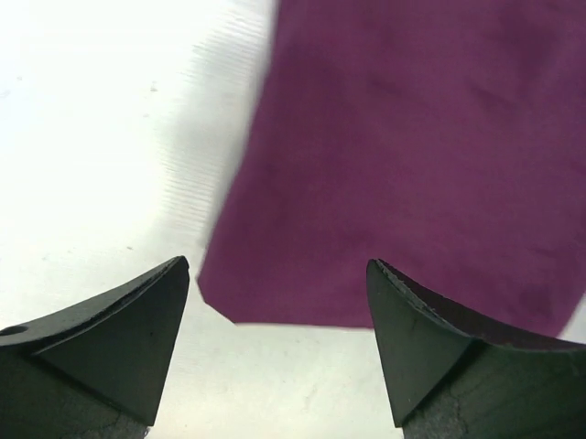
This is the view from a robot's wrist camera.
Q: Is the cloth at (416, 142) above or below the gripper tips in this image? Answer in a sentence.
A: In the image, the cloth at (416, 142) is above the gripper tips.
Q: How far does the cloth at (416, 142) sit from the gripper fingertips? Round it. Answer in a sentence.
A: Distance from the claw tips to the cloth is estimated at 8 inches.
